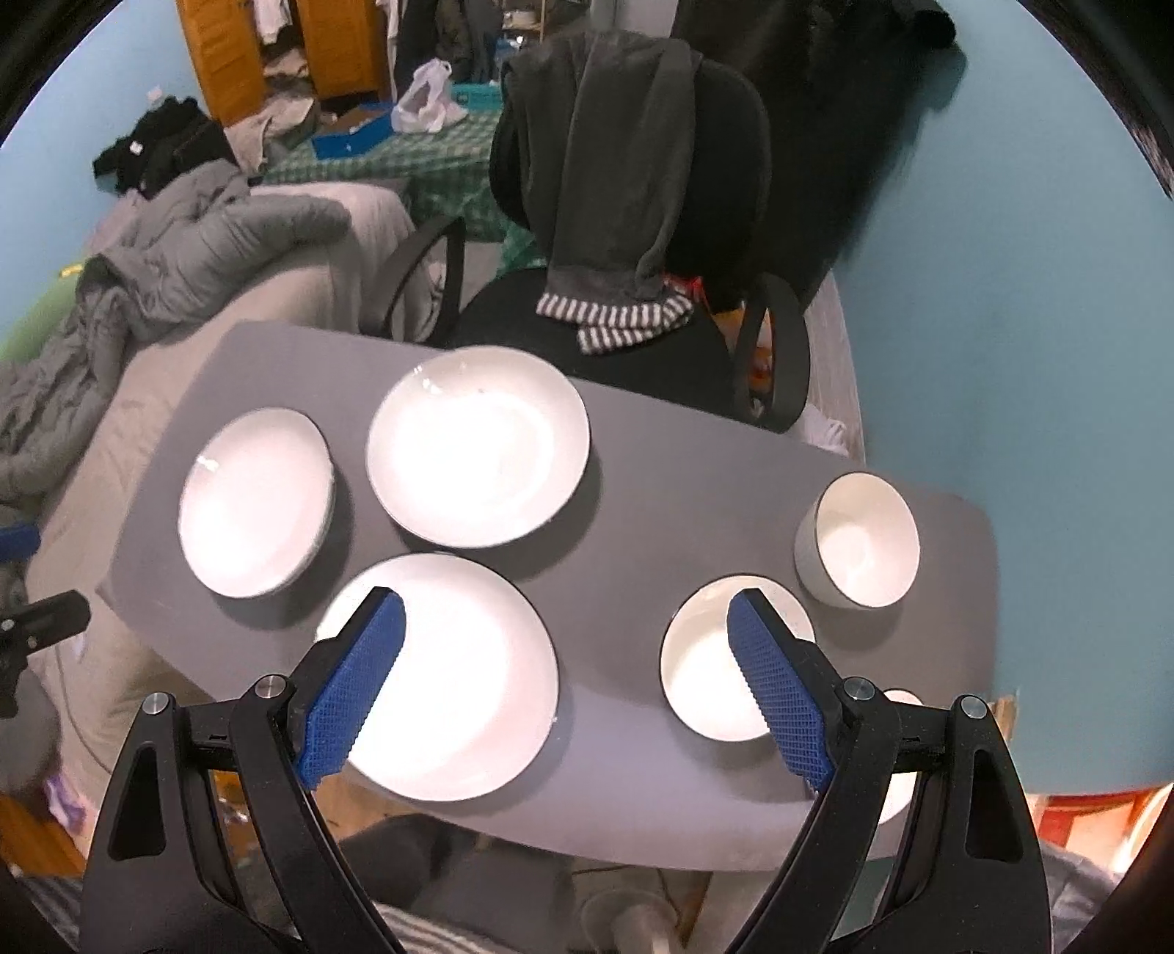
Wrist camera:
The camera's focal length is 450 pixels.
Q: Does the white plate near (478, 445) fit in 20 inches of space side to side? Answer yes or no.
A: Yes
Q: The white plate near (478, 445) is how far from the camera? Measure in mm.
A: 354 millimetres from the camera.
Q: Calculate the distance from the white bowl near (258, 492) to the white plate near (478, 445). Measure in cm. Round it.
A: The distance is about 20 centimetres.
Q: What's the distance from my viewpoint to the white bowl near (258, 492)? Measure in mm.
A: Estimated at 329 millimetres.
